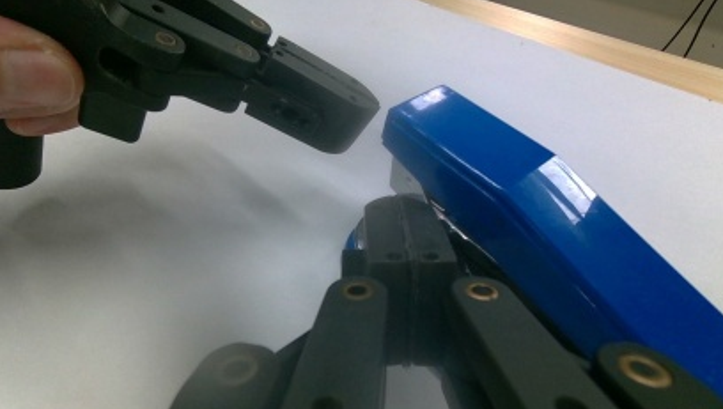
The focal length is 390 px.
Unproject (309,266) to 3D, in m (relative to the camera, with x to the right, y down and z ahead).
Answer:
(-0.019, 0.023, 0.141)

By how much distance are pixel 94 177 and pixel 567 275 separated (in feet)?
0.64

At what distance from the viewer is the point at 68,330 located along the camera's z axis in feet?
0.41

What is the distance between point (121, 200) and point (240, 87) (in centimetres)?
9.4

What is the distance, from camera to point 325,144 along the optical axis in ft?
0.44

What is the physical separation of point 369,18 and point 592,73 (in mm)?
163

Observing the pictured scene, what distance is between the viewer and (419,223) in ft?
0.28

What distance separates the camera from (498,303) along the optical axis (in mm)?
62

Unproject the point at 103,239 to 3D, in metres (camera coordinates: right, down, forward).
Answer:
(-0.102, 0.014, 0.152)

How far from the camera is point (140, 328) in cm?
12.6

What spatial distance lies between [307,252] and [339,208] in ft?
0.08

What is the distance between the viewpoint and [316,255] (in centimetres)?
14.4

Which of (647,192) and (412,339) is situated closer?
(412,339)

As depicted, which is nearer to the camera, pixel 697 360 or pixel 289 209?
pixel 697 360

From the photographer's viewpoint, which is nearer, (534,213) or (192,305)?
(534,213)

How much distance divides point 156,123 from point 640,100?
0.27 m

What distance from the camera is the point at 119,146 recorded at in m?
0.19

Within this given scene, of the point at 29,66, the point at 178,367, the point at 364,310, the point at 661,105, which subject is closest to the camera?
the point at 364,310

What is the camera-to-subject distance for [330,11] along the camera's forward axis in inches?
12.26

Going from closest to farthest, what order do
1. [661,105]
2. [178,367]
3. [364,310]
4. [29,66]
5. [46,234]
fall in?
1. [364,310]
2. [29,66]
3. [178,367]
4. [46,234]
5. [661,105]

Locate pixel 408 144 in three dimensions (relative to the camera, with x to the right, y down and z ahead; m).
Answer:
(0.013, -0.016, 0.104)

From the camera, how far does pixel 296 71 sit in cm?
11.7

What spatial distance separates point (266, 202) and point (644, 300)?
13.2 cm
